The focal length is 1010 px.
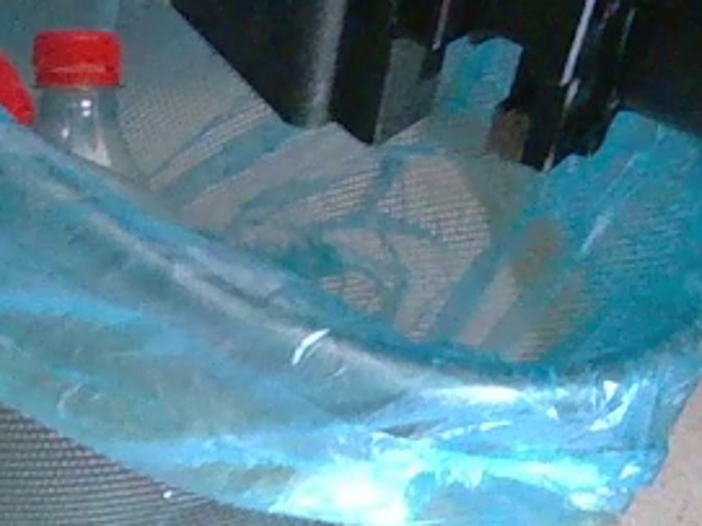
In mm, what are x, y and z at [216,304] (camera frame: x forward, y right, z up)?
(189, -26, -8)

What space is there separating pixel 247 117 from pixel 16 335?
0.890ft

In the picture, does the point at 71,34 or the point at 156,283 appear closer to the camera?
the point at 156,283

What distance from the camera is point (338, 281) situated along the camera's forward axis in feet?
1.53

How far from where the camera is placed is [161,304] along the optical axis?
7.42 inches

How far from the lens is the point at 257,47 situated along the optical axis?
17.6 cm

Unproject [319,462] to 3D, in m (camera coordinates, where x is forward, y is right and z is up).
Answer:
(0.205, -0.007, -0.041)

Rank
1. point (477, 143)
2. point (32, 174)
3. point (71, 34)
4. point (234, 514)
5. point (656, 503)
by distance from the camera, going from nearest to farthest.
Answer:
point (32, 174)
point (234, 514)
point (71, 34)
point (477, 143)
point (656, 503)

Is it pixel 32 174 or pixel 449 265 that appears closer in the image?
pixel 32 174

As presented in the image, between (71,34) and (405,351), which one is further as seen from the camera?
(71,34)

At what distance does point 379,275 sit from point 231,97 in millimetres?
101

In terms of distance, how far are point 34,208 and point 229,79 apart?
265mm

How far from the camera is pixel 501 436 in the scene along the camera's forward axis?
22.1 centimetres

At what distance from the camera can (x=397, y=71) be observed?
17.3cm

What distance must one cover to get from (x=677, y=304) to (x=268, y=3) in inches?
5.78

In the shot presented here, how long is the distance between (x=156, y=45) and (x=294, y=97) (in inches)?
10.21

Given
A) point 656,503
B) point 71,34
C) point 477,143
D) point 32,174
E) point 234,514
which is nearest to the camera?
point 32,174

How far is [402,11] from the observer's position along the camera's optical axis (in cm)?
16.7

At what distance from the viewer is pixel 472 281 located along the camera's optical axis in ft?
1.34

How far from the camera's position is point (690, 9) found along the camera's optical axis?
0.555ft

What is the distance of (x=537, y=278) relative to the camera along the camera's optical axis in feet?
1.23

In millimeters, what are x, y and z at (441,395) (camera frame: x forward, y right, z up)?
(204, 18, -27)

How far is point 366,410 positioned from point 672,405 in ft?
0.30
